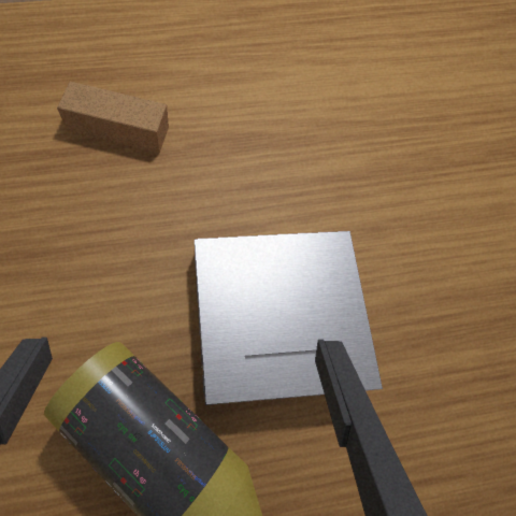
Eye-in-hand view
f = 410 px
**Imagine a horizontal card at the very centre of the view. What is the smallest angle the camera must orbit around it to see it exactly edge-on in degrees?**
68 degrees

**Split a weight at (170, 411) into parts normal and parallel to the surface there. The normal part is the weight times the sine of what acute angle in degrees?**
41 degrees

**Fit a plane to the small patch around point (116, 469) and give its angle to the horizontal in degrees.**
36 degrees

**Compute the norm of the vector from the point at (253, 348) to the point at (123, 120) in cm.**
23 centimetres

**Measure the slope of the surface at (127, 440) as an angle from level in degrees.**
6 degrees

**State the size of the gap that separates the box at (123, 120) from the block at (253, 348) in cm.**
11 centimetres

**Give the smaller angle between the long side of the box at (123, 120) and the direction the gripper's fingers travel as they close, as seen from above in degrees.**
13 degrees

